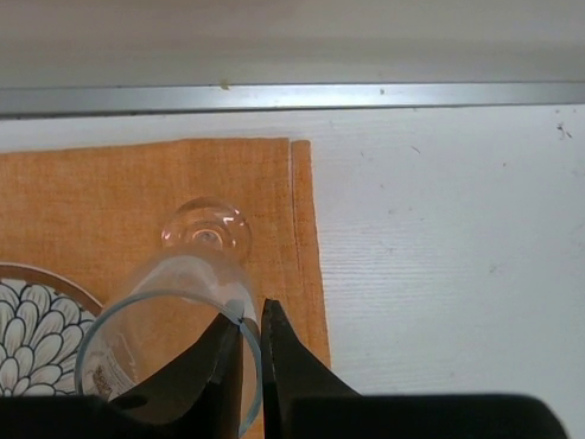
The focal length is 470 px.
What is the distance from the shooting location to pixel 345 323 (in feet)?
1.208

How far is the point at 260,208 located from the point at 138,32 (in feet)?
0.499

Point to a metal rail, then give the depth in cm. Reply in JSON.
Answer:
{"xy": [266, 99], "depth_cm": 38.8}

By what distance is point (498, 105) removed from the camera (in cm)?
41.5

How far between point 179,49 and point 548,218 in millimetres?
332

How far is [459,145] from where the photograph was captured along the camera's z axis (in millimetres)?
405

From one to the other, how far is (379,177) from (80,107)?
247 mm

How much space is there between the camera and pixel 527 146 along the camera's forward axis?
0.413m

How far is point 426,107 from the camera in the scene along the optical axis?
40.7cm

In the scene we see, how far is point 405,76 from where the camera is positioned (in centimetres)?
40.1

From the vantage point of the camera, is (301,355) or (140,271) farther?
(140,271)

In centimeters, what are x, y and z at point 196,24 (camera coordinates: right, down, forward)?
(-6.7, -13.6, 33.1)

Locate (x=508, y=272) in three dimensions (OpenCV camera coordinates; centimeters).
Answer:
(17.8, 4.4, 39.4)

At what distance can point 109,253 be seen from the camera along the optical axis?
13.55 inches

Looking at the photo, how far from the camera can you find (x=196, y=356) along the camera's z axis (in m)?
0.092

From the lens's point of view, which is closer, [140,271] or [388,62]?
[140,271]

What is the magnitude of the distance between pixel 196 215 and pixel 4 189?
0.471 feet

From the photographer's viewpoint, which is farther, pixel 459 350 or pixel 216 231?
pixel 459 350
